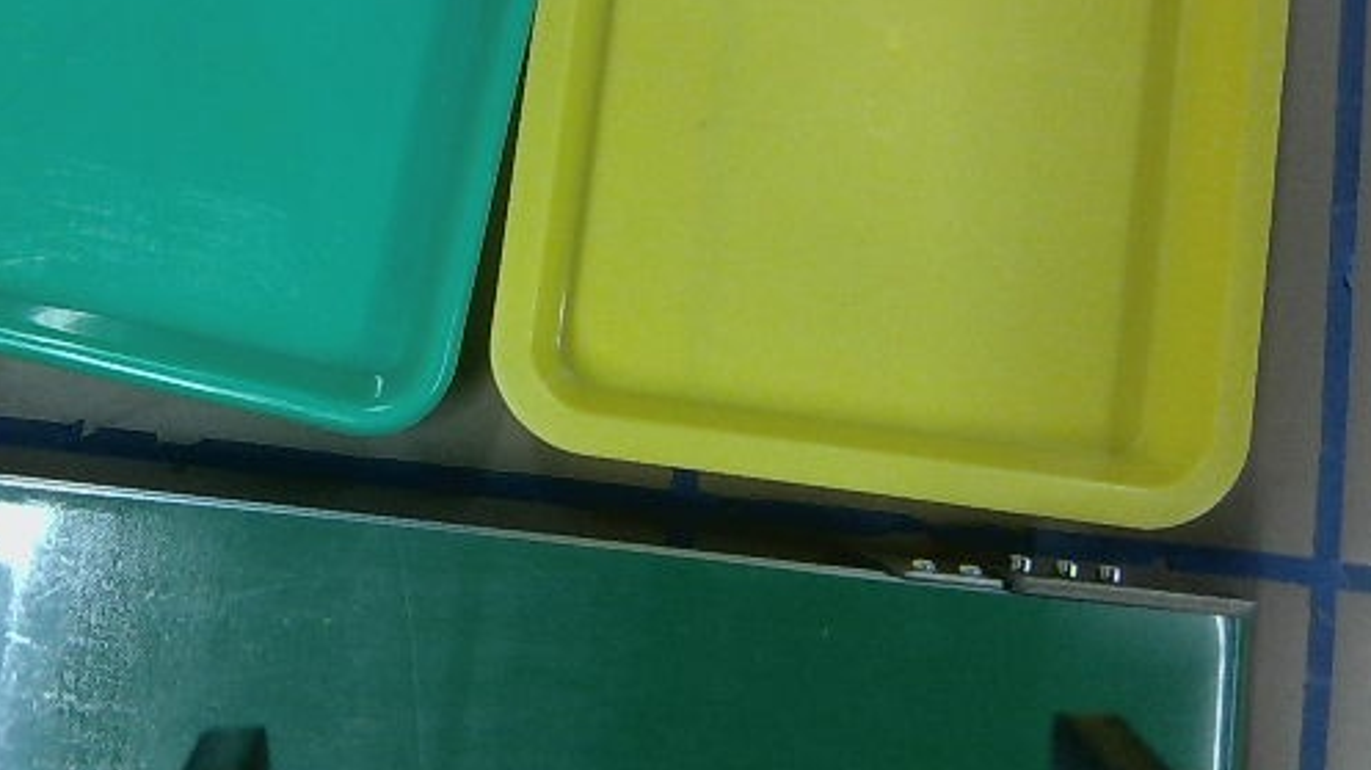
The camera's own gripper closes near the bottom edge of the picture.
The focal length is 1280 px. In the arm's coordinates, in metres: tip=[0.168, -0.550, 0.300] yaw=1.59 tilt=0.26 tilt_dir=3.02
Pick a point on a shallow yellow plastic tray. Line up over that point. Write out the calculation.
Shallow yellow plastic tray: pixel (897, 155)
Where the gripper would land: (576, 589)
Offset right in the image ~ 0.123 m
Offset up in the image ~ 0.147 m
Image right, in the arm's axes = (cos(yaw), sin(yaw)) = (cos(1.59), sin(1.59)) = (-0.019, 1.000)
Image up, in the arm's axes = (-sin(yaw), cos(yaw)) = (-1.000, -0.019)
Move = offset right * image right + offset up * image up = 0.123 * (-0.019, 1.000) + 0.147 * (-1.000, -0.019) = (-0.149, 0.120) m
New position = tip + move = (0.168, -0.550) + (-0.149, 0.120) = (0.019, -0.430) m
Distance to move = sqrt((-0.149)**2 + 0.120**2) = 0.191 m
Lined up already (within 0.02 m)? 0.191 >= 0.02, so no
